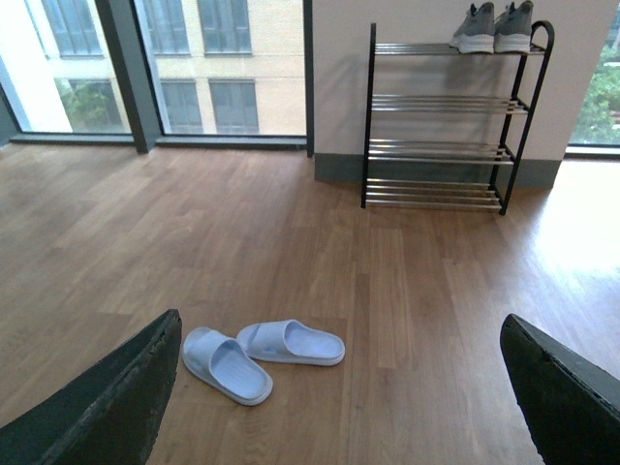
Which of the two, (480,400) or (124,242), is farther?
(124,242)

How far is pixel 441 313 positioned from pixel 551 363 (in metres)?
0.875

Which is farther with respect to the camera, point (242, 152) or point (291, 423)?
point (242, 152)

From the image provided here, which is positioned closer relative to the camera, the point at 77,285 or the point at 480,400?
the point at 480,400

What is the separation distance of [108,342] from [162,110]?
1450 millimetres

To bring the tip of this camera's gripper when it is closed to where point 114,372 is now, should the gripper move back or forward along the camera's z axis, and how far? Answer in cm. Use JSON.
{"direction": "back", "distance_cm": 2.7}

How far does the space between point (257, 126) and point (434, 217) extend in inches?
41.76

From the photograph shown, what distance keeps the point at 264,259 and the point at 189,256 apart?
0.737 feet

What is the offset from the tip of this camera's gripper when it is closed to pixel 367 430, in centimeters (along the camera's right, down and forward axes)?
(9.0, 30.9, 55.7)

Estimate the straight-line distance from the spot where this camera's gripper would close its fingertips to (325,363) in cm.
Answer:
70.1

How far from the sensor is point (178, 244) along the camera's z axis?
1181 millimetres

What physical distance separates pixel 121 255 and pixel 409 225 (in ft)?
2.927

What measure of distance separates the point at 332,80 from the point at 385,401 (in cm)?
103.3

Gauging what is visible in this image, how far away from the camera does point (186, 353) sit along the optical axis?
767 mm

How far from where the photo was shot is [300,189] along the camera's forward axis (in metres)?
1.485

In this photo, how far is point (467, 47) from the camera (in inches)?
44.94

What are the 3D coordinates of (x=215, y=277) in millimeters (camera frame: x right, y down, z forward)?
(-252, 108, 1029)

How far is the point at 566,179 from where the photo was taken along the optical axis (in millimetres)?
1514

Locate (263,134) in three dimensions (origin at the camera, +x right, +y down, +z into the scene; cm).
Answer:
(-23.4, -52.1, 194.9)

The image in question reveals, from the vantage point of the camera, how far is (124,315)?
0.913 m

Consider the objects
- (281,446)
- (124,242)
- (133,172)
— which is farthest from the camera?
(133,172)

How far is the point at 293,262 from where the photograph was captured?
1.079 m

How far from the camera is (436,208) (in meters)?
1.344

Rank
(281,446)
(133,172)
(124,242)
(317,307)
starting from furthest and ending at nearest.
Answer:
(133,172), (124,242), (317,307), (281,446)

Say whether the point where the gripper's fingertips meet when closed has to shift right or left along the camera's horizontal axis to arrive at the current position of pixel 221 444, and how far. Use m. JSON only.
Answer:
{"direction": "left", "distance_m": 0.157}

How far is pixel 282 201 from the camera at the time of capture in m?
1.401

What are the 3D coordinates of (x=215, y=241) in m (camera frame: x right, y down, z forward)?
(-0.290, 0.014, 1.185)
